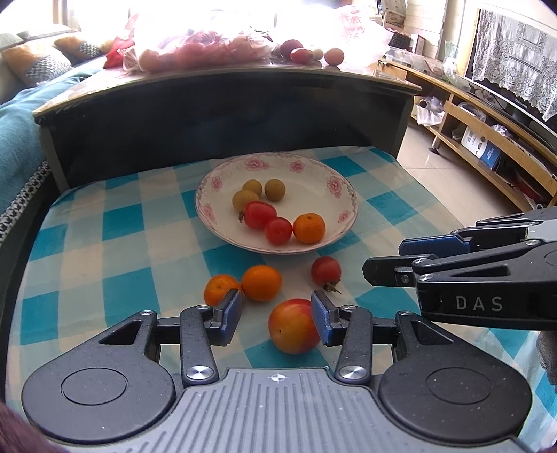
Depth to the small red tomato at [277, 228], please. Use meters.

approximately 0.250 m

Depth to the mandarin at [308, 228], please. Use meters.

approximately 0.251 m

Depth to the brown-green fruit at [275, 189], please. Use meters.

approximately 0.305 m

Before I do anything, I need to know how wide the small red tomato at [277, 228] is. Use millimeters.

approximately 27 mm

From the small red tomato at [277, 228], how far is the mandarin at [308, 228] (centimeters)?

approximately 3.0 cm

